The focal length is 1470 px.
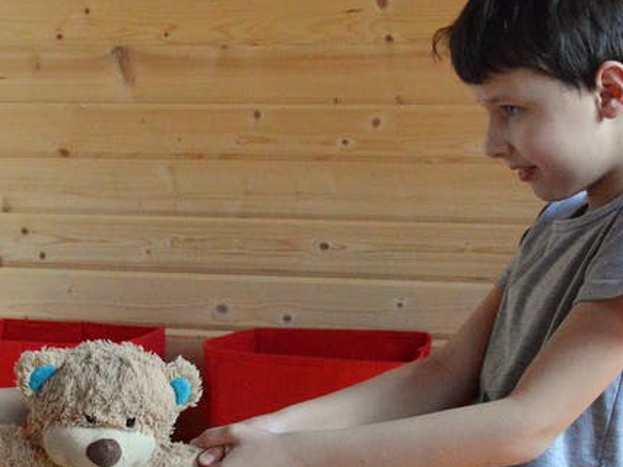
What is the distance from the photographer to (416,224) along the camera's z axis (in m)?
2.56

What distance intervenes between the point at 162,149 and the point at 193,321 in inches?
12.3

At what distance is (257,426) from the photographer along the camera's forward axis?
1438mm

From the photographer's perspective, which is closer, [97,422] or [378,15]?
[97,422]

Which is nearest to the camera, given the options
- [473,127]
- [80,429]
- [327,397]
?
[80,429]

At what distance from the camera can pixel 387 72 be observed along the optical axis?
8.38 feet

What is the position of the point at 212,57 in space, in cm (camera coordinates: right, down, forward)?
(-17, -31, 260)

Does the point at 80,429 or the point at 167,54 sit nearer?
the point at 80,429

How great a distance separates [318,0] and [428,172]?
0.35m

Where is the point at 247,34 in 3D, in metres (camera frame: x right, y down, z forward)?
(-0.11, -0.35, 2.59)

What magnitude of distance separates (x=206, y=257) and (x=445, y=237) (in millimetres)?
419

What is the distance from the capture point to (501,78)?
1407 millimetres

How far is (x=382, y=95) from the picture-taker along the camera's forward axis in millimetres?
2556

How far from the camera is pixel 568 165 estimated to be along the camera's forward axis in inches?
55.6

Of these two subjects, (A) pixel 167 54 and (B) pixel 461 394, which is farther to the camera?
(A) pixel 167 54

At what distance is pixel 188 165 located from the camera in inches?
103

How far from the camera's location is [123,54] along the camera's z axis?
8.60 ft

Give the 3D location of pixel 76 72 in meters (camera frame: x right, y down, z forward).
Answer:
(-0.42, -0.29, 2.64)

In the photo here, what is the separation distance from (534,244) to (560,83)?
0.21 m

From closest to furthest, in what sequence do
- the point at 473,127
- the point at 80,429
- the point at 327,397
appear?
1. the point at 80,429
2. the point at 327,397
3. the point at 473,127

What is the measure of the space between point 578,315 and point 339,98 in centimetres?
126

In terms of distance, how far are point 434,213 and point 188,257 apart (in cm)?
44

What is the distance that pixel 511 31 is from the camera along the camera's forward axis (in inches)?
54.4
